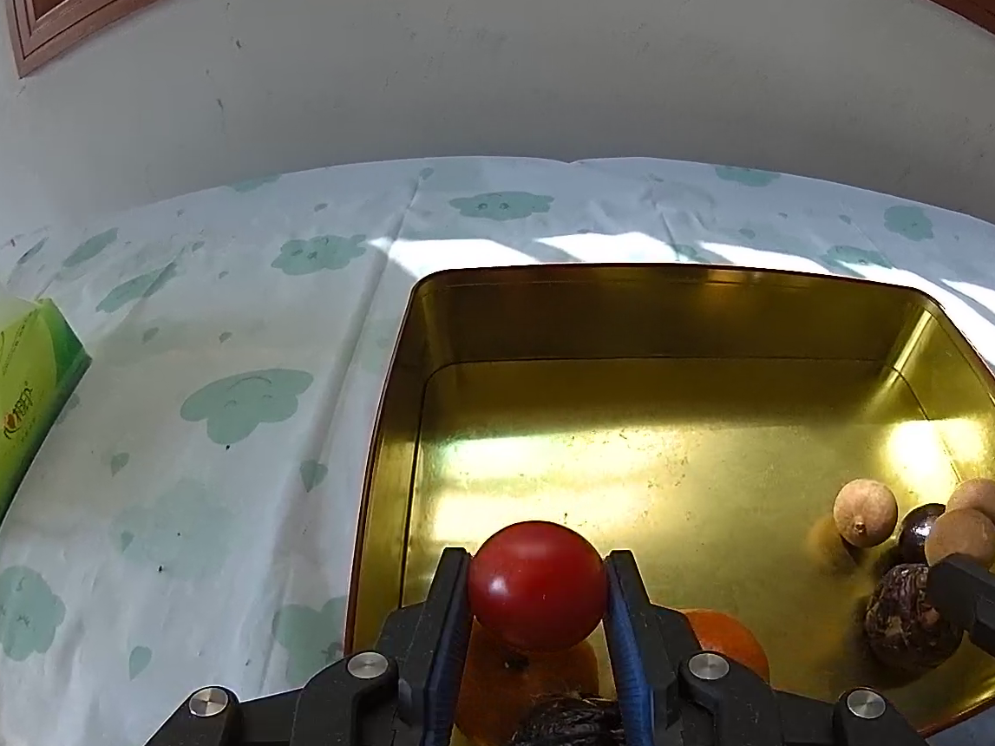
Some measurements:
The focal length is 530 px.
Q: After exchanging the two side halves of this picture, would the left half contain the orange at (727,634)?
A: Yes
Q: Where, left or right, would the orange at (727,634) be in a top-bottom flipped copy of the picture?
A: Right
